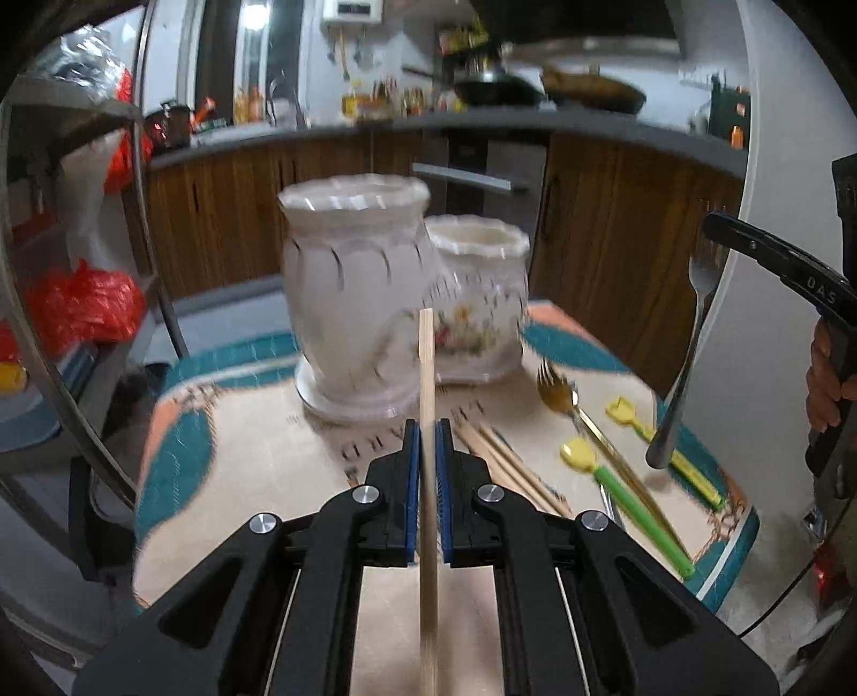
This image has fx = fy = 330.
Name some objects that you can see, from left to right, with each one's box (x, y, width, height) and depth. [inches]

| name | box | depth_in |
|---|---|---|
| white ceramic jar | [279, 175, 162, 247] | 6.1 |
| black frying pan | [402, 66, 143, 41] | 33.1 |
| white ceramic jar | [425, 215, 105, 168] | 8.1 |
| gold fork | [537, 359, 154, 198] | 9.9 |
| yellow plastic spoon | [560, 437, 135, 142] | 8.0 |
| yellow plastic spoon | [606, 396, 119, 115] | 9.4 |

